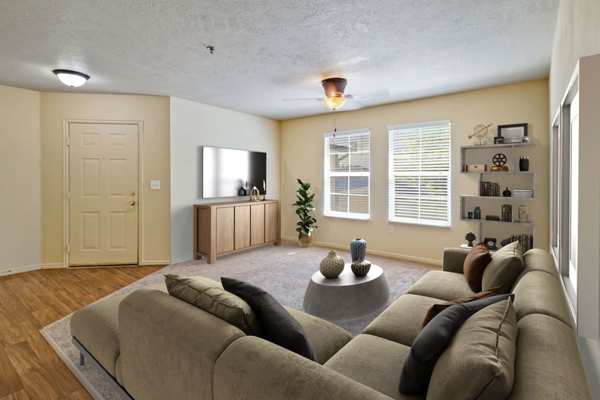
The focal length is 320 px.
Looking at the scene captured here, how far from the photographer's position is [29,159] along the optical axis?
4.29 m

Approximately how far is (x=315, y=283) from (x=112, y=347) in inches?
61.7

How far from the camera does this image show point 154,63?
334cm

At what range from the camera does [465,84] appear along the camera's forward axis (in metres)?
4.04

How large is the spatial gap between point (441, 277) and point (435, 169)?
2.50m

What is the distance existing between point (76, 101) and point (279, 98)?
282cm

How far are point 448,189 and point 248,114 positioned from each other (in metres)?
3.57

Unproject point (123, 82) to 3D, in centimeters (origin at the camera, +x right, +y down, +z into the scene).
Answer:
(-218, -146, 397)

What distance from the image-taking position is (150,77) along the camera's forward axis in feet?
12.5

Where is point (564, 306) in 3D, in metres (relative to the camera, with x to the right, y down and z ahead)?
(1.20, 0.48, 1.45)

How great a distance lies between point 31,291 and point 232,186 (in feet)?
9.67

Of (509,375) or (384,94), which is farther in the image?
(384,94)

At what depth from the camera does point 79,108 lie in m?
4.46

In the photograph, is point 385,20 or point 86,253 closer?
point 385,20

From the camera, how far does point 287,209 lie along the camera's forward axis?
6.47 meters

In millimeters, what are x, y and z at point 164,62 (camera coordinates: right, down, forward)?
(-1401, -1422, 3316)

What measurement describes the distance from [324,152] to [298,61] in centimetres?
271

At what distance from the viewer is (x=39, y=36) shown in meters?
2.71

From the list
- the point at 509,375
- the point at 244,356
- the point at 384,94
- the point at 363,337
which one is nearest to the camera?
the point at 509,375

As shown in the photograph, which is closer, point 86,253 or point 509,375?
point 509,375

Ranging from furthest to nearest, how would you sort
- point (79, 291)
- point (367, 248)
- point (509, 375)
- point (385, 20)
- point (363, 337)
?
1. point (367, 248)
2. point (79, 291)
3. point (385, 20)
4. point (363, 337)
5. point (509, 375)

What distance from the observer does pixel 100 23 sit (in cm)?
251

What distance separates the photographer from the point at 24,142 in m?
4.23
